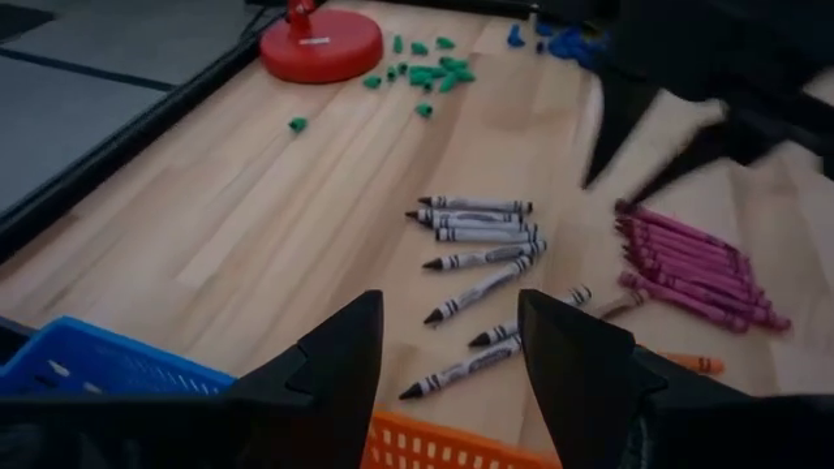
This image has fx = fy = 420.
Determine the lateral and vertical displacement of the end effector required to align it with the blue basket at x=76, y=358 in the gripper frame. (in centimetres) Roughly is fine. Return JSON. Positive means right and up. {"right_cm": -19, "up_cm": -8}
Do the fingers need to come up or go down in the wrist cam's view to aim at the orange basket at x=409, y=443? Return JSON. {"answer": "down"}
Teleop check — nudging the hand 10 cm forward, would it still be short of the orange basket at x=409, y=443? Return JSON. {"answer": false}
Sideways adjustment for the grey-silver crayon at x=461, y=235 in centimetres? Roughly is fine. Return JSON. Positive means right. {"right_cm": 2}
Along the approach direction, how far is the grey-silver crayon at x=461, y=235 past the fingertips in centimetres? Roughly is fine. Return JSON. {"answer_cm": 21}
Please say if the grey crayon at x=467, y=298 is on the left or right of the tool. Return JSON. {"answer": "right"}
